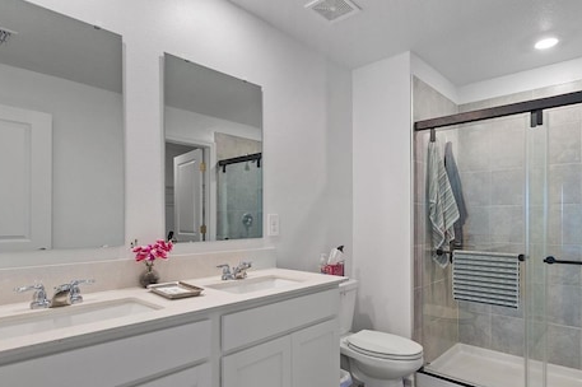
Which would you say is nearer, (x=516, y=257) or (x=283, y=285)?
(x=283, y=285)

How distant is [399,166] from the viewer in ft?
8.64

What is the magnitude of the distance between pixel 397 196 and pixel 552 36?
143 cm

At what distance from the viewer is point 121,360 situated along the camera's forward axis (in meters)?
1.06

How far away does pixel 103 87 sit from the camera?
1.61 metres

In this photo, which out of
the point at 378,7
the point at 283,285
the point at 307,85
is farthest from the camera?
the point at 307,85

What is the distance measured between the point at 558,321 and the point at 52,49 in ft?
11.2

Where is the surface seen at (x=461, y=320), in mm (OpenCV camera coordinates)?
(1323, 984, 2673)

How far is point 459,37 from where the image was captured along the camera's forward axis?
8.04ft

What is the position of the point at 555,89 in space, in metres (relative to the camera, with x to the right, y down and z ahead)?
(2.06, -0.80, 2.78)

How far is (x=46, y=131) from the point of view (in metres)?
1.45

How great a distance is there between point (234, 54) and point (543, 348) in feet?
8.80

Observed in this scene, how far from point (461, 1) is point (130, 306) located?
7.45 feet

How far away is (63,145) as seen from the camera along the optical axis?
149cm

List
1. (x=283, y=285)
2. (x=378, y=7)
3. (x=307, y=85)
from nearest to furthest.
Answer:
(x=283, y=285)
(x=378, y=7)
(x=307, y=85)

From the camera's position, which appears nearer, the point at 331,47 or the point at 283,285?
the point at 283,285

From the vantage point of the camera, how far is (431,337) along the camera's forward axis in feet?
8.61

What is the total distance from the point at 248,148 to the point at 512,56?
6.89 ft

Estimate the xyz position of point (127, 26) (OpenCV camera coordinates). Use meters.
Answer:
(-0.72, -0.73, 1.70)

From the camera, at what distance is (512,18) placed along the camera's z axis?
2.20 meters

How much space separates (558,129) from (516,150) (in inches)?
12.0

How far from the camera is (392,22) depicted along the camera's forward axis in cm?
228
